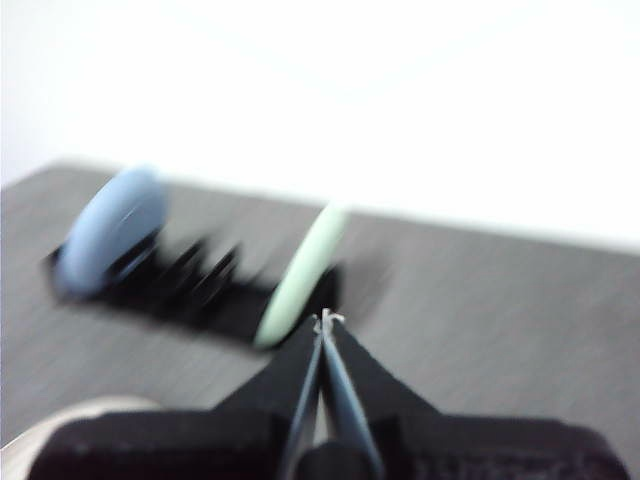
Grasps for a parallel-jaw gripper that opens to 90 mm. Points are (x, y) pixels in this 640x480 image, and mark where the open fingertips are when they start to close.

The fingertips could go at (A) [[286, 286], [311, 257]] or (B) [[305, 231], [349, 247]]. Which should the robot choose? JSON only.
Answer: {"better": "B", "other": "finger_hits_object"}

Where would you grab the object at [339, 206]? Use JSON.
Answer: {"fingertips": [[301, 239], [340, 253]]}

